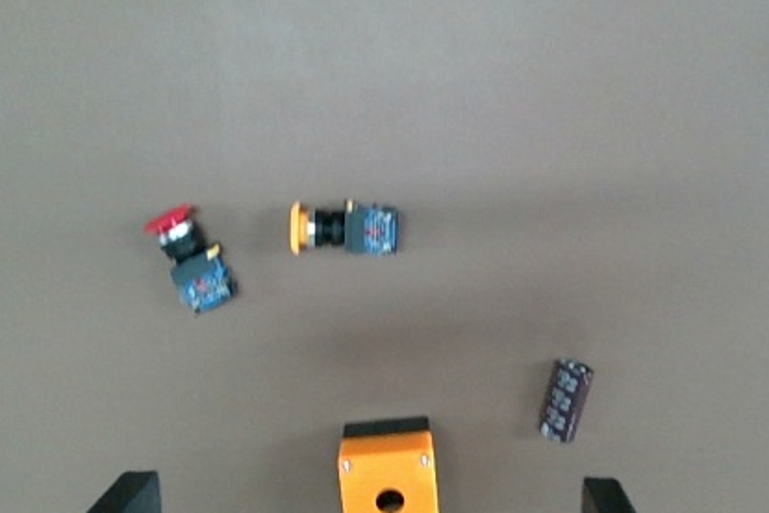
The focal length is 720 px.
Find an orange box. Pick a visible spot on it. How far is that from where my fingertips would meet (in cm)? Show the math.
Where the fingertips would meet: pixel (378, 495), depth: about 16.4 cm
Orange box: pixel (386, 454), depth: about 53.6 cm
Ahead = object depth - fingertip depth = 53.6 - 16.4 = 37.2 cm
Right of the fingertips: about -1.8 cm
Down from the fingertips: about 10.5 cm
Straight-line distance = sqrt(ahead^2 + right^2 + down^2) = sqrt(37.2^2 + (-1.8)^2 + 10.5^2) = 38.7 cm
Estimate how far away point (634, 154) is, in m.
0.56
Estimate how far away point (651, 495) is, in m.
0.62
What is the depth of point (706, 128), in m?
0.56
